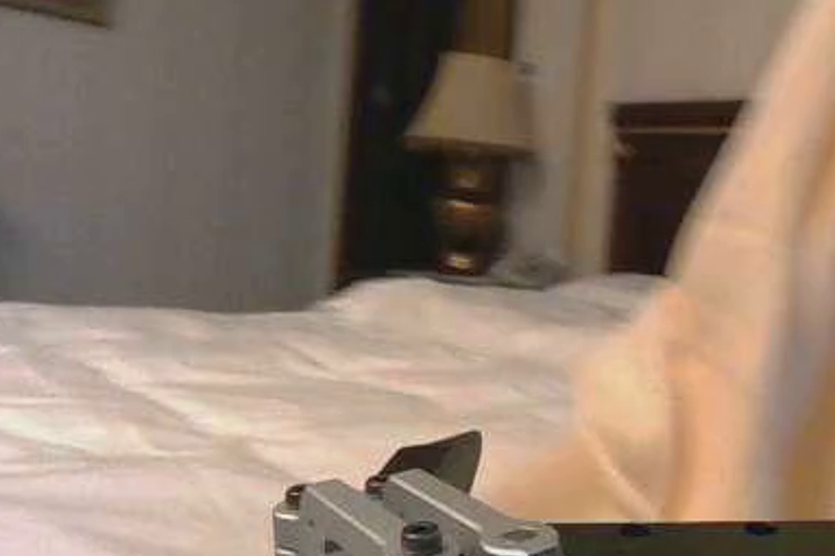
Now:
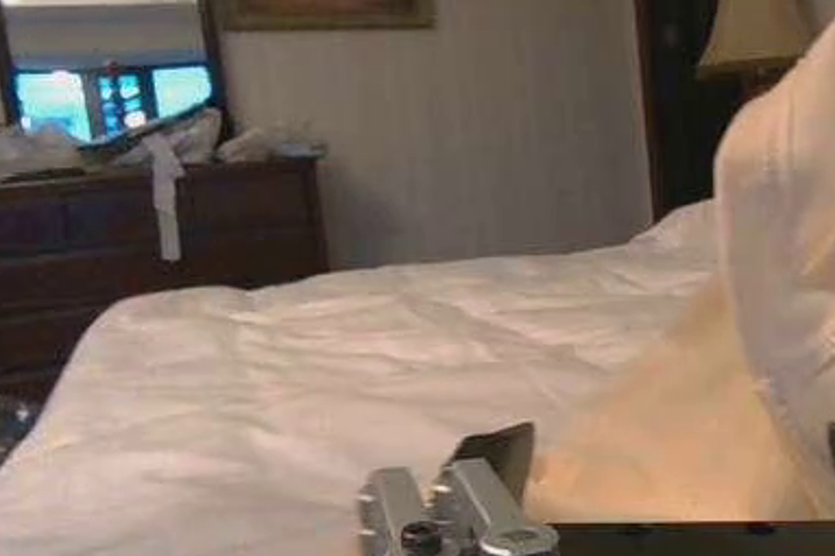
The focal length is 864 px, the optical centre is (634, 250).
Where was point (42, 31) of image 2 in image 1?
out of view
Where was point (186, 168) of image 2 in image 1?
out of view
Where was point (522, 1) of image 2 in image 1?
[221, 23]
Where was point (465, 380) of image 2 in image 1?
[120, 478]
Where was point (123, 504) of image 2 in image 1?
out of view
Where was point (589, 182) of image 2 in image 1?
[264, 229]
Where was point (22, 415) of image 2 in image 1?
out of view
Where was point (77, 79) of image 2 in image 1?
out of view
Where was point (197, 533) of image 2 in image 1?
out of view
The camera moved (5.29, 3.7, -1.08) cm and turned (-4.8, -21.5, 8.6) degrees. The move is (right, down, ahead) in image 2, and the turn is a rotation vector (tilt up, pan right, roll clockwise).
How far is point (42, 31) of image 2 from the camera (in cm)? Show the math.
In image 1: out of view, so can't triangulate
Depth by eye ≈ 300.7 cm
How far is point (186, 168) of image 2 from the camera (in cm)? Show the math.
In image 1: out of view, so can't triangulate
Depth by eye ≈ 285.8 cm
